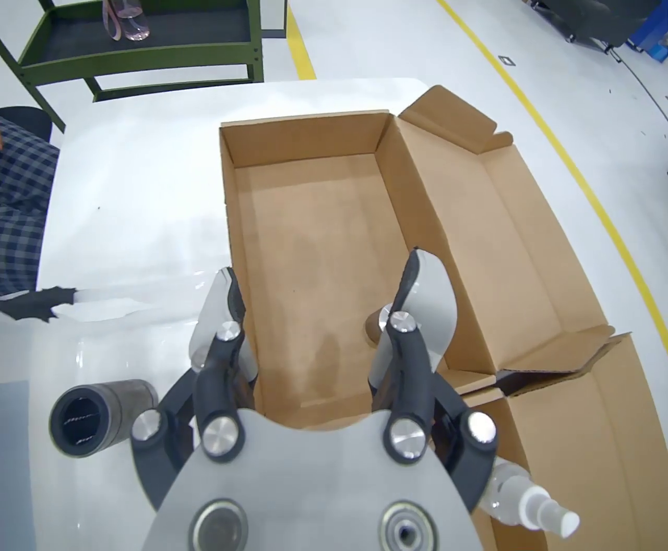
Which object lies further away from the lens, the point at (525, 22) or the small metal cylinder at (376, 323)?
point at (525, 22)
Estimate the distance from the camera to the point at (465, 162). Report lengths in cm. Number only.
36
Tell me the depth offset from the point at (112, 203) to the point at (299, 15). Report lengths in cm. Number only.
125
